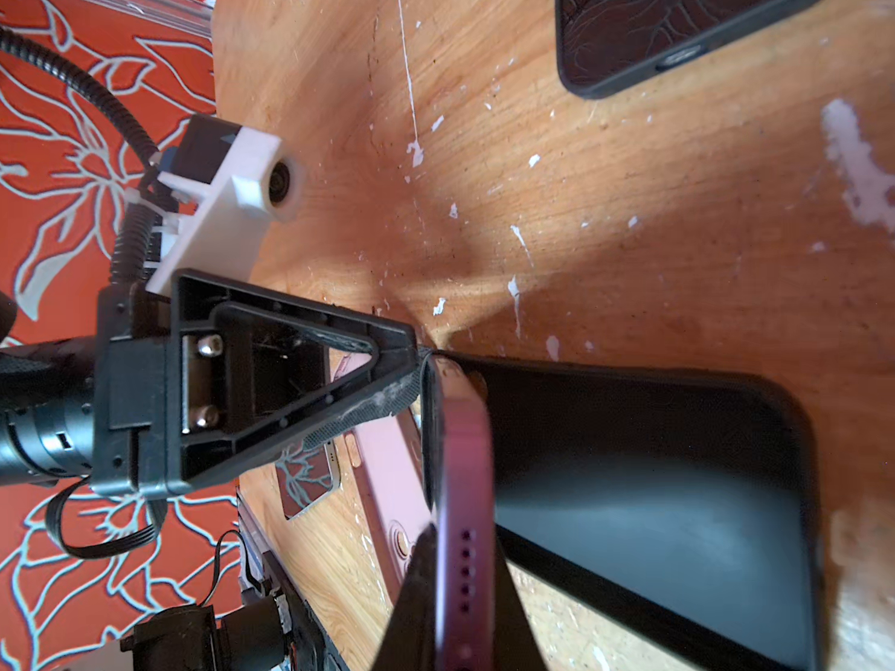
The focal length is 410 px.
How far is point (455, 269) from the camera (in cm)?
19.4
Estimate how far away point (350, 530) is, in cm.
31.0
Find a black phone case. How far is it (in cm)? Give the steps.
Location: (659, 482)
Edge pixels: (627, 627), (645, 369)
Apparent size = √((645 - 627)² + (627 - 369)²) = 259 px
Physical size ≈ 7.3 cm
Distance from the camera = focal length × physical size / apparent size = 410 × 7.3 / 259 = 11.6 cm
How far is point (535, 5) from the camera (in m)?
0.149
